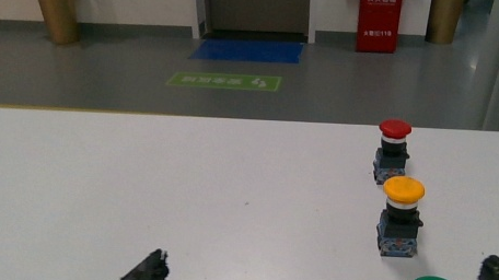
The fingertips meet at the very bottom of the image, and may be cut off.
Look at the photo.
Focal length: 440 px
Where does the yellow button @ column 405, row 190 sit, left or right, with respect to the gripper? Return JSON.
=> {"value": "right"}
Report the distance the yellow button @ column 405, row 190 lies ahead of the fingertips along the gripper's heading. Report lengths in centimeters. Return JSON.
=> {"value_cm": 25.7}
